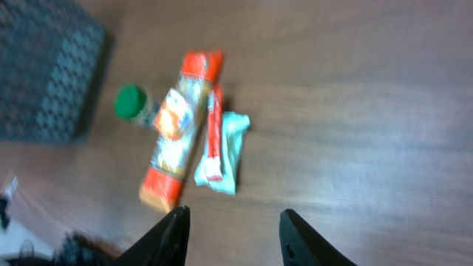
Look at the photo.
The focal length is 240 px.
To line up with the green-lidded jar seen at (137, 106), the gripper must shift left.
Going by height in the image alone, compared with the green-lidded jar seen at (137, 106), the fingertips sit lower.
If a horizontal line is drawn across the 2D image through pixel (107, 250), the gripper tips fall above it.
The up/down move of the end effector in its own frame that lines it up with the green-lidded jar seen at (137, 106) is 7 cm down.
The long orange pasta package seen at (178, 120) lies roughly 33 cm from the fingertips.
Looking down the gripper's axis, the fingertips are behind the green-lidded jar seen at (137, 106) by 34 cm.
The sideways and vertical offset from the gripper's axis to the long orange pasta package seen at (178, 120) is 10 cm left and 8 cm down.
